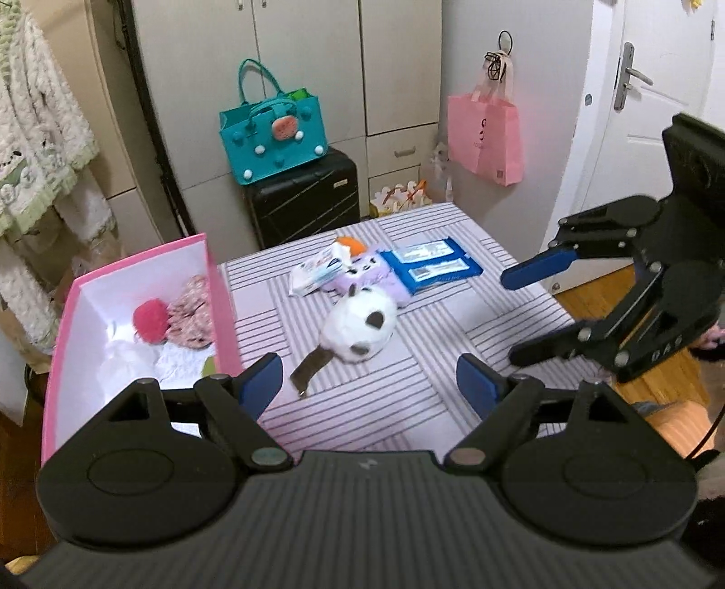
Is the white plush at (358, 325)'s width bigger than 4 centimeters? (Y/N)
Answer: Y
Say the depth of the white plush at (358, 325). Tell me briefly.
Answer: Close to 33.2 centimeters.
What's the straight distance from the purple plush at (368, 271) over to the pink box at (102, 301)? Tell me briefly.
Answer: Around 36.9 centimeters, point to point.
